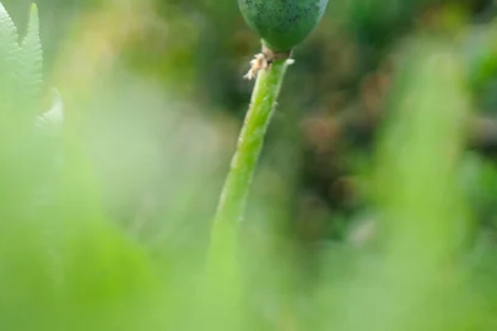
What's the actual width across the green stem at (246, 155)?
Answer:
0.5 cm
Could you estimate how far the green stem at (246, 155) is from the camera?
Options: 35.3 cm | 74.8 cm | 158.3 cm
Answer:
35.3 cm
